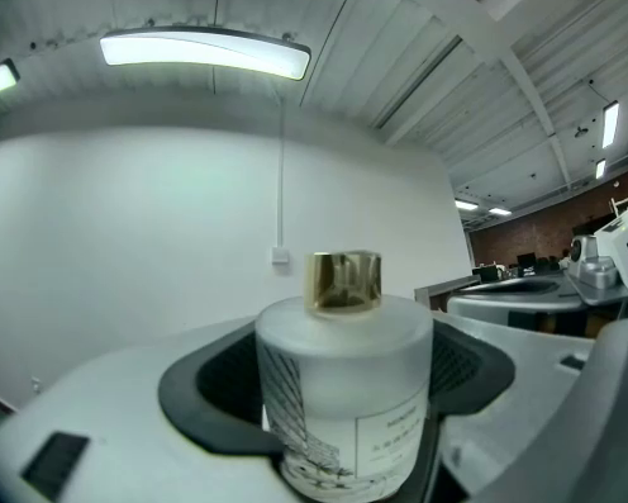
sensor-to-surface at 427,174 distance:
1.76 meters.
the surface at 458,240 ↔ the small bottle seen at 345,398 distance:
2.30 meters.
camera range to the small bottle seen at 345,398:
0.06 meters.
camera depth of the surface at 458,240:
1.73 meters.
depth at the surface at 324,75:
1.09 meters.
